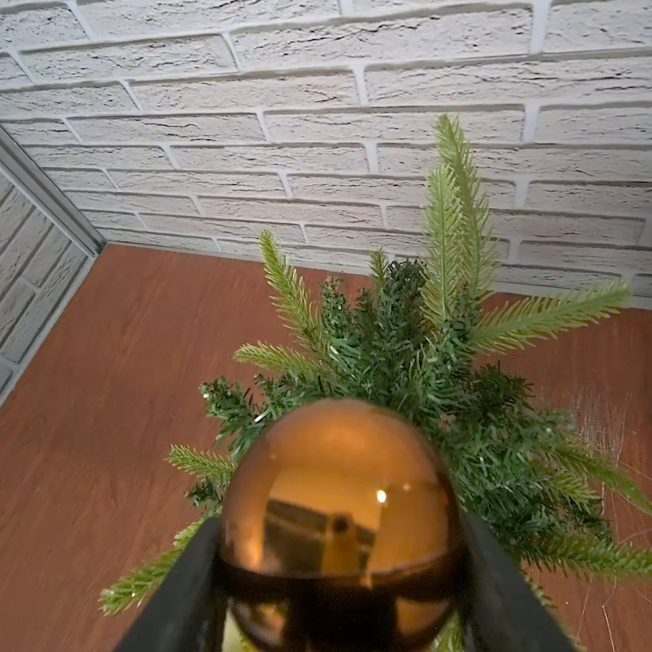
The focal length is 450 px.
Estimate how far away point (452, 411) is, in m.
0.205
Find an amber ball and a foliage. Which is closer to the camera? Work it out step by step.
Amber ball: at (341, 534), depth ≈ 7.3 cm
Foliage: at (390, 347), depth ≈ 23.2 cm
Compare the depths: 7.3 < 23.2
Closer: amber ball
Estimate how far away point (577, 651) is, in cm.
6.1
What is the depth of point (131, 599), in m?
0.172
